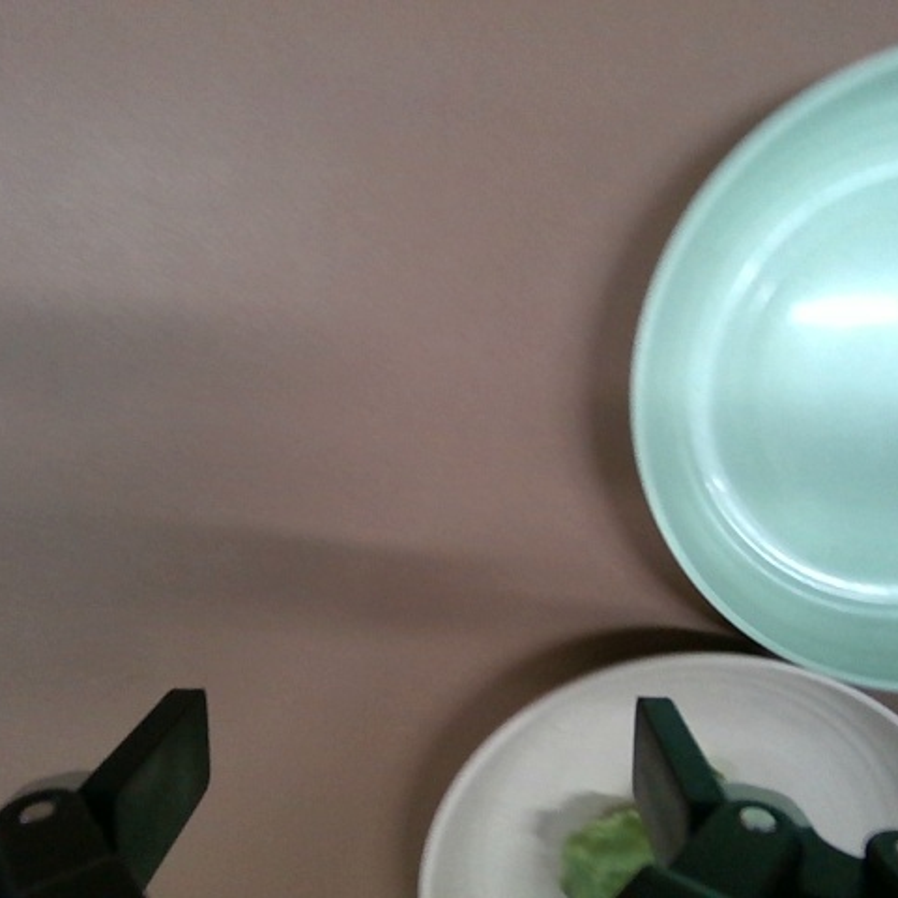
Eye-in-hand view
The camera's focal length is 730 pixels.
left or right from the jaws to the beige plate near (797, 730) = Right
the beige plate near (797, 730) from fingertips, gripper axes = 12.7 cm right / 4.2 cm down / 8.7 cm forward
